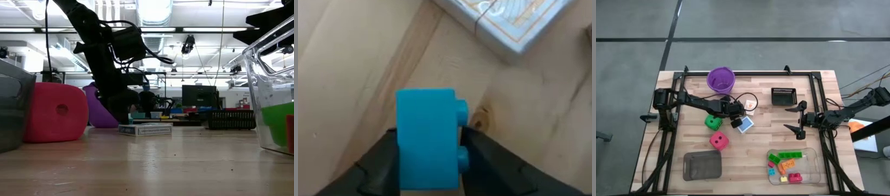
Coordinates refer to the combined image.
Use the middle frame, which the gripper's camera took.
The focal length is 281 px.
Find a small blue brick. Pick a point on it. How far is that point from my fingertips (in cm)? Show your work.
Where the fingertips would meet: at (431, 138), depth ≈ 11.0 cm
Small blue brick: at (428, 137), depth ≈ 8.8 cm
Forward = object depth − fingertip depth = 8.8 − 11.0 = -2.2 cm
Right of the fingertips ≈ -0.3 cm
Down from the fingertips ≈ -0.4 cm
Total distance = √(forward² + right² + down²) = √((-2.2)² + (-0.3)² + (-0.4)²) = 2.3 cm
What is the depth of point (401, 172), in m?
0.087
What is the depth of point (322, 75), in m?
0.136
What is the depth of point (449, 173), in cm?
8.6
